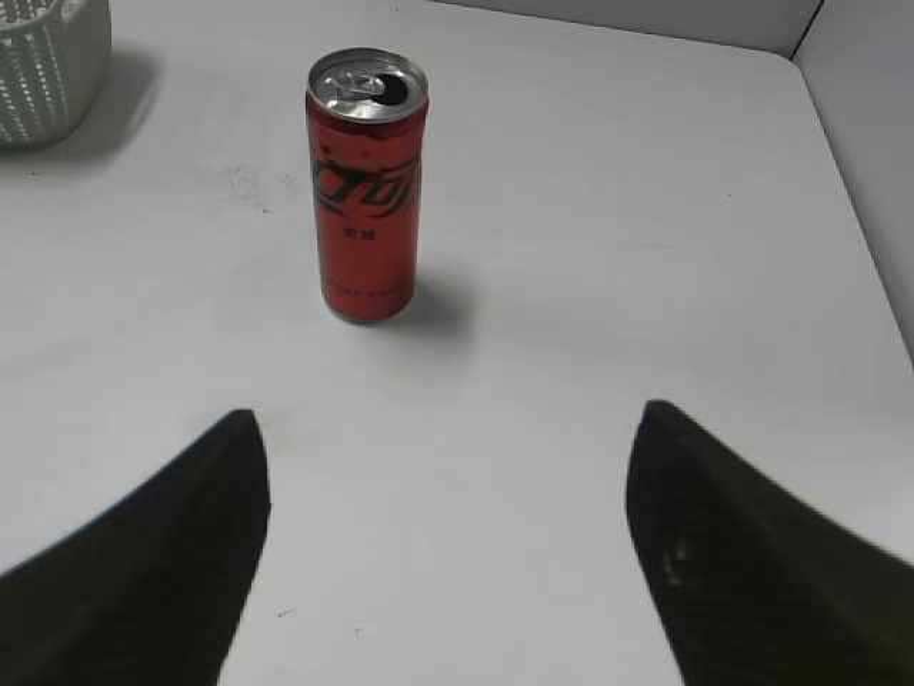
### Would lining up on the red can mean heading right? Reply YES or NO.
NO

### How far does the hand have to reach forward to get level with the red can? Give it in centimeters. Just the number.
21.3

